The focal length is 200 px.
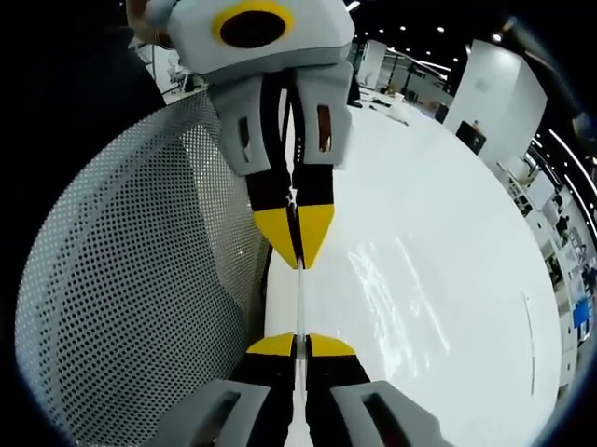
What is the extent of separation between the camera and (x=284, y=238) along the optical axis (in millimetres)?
128

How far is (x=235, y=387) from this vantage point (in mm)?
49

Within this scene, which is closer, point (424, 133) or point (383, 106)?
point (424, 133)

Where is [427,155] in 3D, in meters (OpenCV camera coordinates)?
(0.406, -0.265, 0.485)

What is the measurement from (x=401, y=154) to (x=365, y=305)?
0.428m

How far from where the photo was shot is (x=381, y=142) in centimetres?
44.9

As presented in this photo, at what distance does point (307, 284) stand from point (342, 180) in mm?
194

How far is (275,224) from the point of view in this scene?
0.124 m

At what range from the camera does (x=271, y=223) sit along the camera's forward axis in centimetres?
12.3

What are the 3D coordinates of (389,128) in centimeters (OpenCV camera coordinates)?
(31.6, -38.9, 55.9)

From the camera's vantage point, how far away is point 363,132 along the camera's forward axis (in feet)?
1.539

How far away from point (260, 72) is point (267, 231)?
98 millimetres

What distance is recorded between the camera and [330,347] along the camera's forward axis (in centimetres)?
9.1

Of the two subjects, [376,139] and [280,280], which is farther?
[376,139]

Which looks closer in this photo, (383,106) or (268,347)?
(268,347)

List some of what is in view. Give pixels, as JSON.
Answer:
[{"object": "dotted bag", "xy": [140, 298]}, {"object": "white pillar", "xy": [494, 84]}]

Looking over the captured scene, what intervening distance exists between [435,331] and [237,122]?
10.98 inches

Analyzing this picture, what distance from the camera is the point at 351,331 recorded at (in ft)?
0.566
